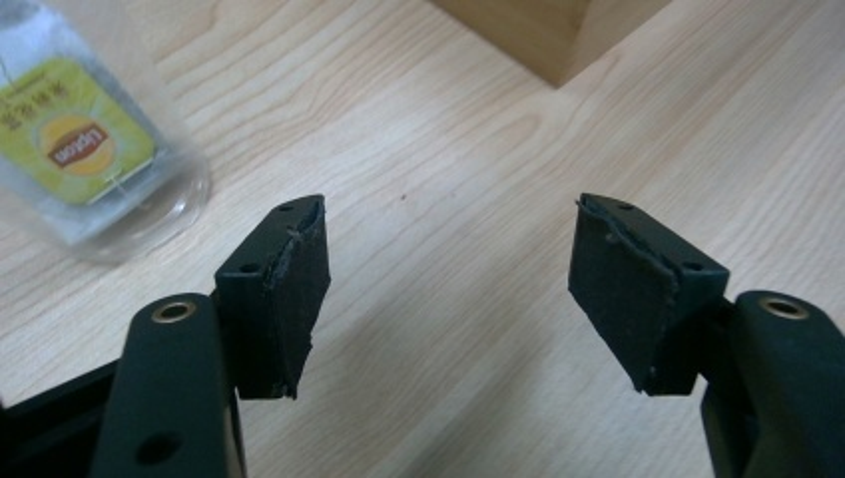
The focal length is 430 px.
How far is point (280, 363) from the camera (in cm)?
7.5
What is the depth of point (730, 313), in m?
0.070
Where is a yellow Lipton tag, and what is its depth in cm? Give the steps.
Pixel: (74, 142)
Endpoints: (29, 172), (106, 94)
Size in the image = sqrt((106 - 29)**2 + (172 - 94)**2) = 110 px
Physical size ~ 2.7 cm
Distance = focal length * physical size / size in the image = 430 * 2.7 / 110 = 10.6 cm
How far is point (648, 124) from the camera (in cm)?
15.3
